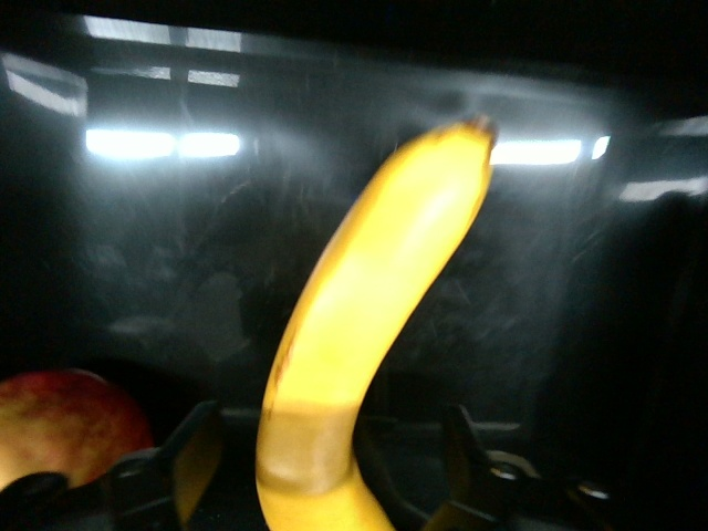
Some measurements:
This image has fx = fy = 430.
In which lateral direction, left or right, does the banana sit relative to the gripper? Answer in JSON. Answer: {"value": "right"}
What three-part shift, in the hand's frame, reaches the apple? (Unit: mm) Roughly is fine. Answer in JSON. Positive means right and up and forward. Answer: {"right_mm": -86, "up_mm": 13, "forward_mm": -21}
